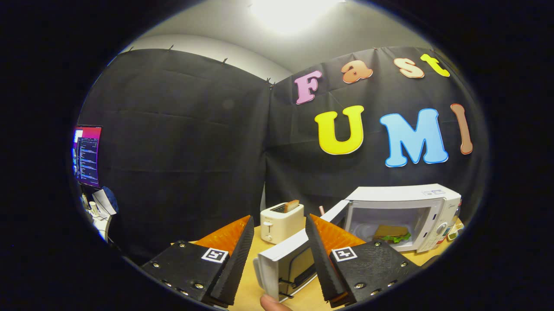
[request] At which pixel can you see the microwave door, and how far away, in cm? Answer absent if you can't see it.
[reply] (288, 263), 13.6cm
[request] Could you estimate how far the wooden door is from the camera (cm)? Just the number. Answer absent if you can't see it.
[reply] absent
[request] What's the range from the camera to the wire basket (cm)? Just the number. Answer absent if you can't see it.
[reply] absent
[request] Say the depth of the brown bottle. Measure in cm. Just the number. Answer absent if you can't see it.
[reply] absent
